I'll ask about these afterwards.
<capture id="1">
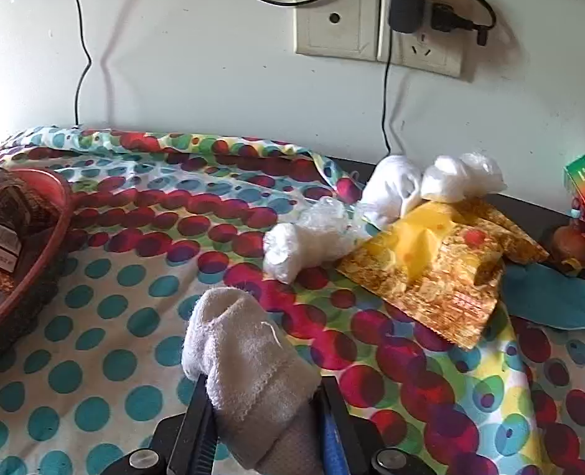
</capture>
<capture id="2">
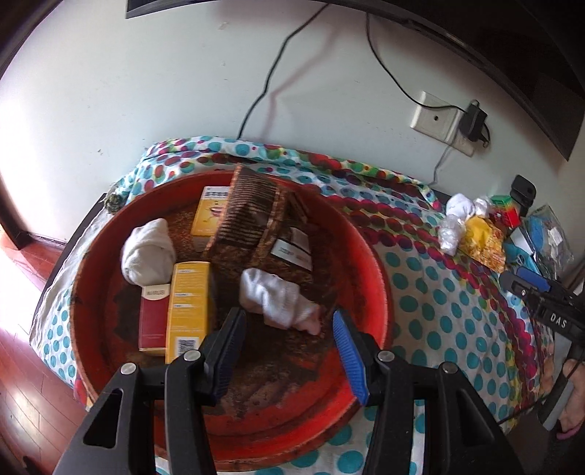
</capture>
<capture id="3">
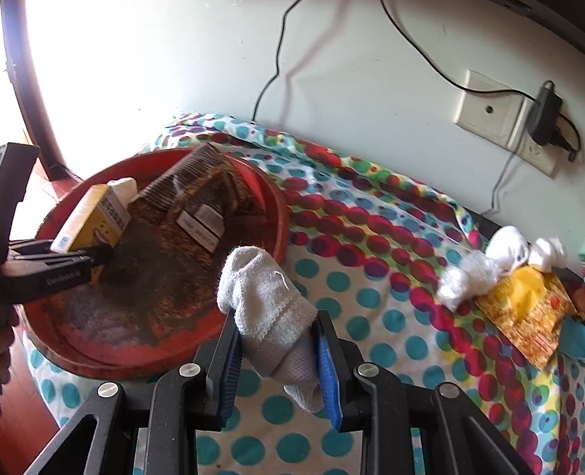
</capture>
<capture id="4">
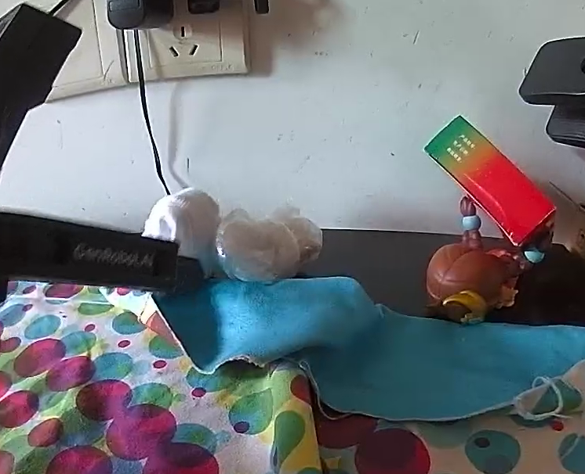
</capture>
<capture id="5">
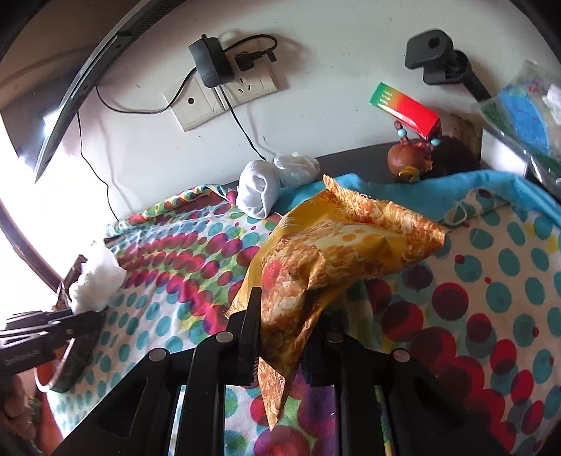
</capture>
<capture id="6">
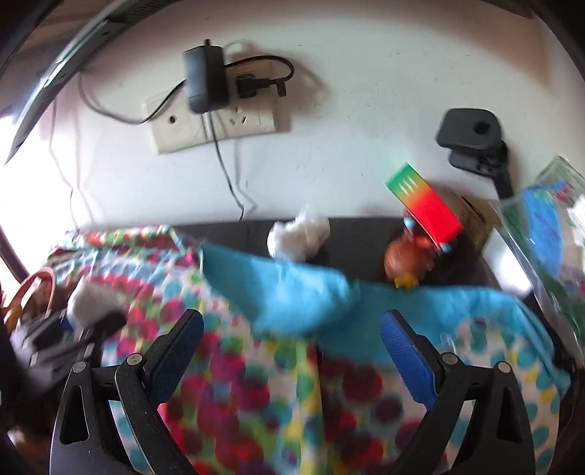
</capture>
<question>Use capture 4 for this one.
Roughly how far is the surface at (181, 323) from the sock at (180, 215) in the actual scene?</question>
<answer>55 mm</answer>
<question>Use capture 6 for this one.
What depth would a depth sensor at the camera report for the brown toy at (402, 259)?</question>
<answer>180 mm</answer>
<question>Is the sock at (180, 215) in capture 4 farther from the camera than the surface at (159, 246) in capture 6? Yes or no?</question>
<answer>no</answer>
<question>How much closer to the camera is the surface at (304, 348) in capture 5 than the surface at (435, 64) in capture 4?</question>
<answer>242 mm</answer>
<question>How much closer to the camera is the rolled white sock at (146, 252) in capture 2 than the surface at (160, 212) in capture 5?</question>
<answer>172 mm</answer>
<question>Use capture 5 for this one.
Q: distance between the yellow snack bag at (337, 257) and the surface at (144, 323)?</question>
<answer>235 mm</answer>
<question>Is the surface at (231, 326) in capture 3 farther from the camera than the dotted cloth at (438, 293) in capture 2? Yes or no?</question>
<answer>no</answer>
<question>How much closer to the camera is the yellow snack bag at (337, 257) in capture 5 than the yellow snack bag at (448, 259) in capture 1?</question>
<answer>161 mm</answer>
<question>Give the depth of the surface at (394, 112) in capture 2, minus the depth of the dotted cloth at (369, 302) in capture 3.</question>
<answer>74 mm</answer>
